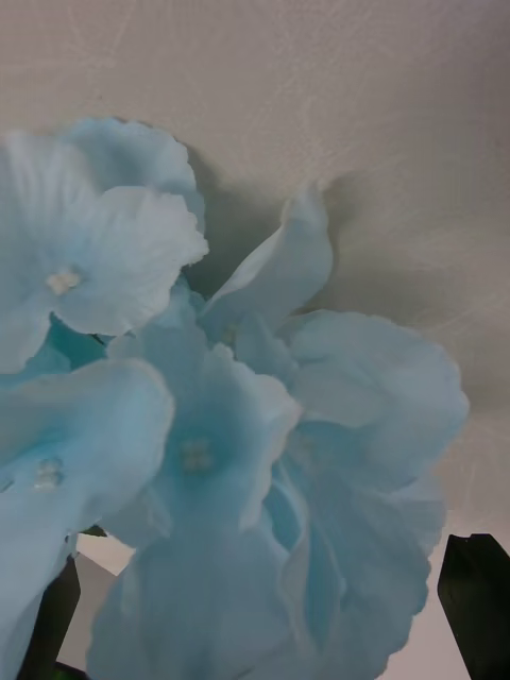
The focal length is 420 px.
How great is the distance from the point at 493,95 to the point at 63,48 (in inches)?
2.92

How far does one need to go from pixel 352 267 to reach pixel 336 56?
3.8cm

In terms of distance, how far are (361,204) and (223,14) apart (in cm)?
3.9

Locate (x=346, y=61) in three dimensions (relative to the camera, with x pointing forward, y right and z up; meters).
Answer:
(0.065, 0.015, 0.044)

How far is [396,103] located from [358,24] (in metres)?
0.013

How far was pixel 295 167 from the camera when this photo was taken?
0.261 ft

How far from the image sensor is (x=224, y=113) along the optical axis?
7.6 centimetres

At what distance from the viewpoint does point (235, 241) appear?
88 mm

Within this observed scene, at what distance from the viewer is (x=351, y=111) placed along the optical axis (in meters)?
0.070

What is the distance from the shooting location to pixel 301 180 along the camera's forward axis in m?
0.081

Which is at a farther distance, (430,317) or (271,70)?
(430,317)

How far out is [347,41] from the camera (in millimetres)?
63

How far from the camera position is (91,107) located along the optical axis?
0.081 meters

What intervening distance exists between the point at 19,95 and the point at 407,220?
8.2 centimetres

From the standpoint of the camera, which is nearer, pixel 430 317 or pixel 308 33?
pixel 308 33

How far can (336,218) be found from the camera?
0.084m

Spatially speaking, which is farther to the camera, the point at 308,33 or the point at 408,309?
the point at 408,309

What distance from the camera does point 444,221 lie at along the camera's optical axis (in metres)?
0.078

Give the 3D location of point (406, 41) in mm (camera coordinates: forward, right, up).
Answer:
(61, 23, 45)

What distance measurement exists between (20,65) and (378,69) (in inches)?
2.65

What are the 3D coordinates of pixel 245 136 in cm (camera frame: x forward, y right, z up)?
(7.7, -0.1, 3.8)
